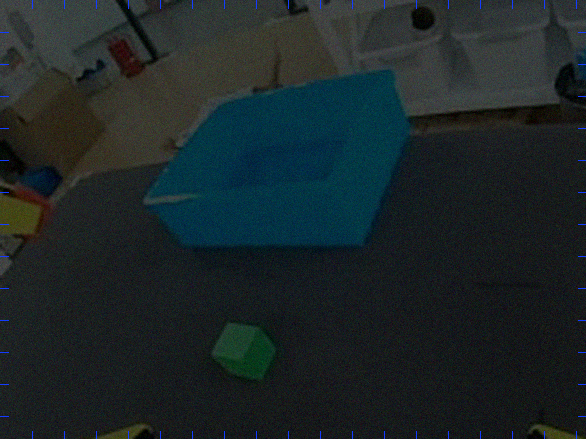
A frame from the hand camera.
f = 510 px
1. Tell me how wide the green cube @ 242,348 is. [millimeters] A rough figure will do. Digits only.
44
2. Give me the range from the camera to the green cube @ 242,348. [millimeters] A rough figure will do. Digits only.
352
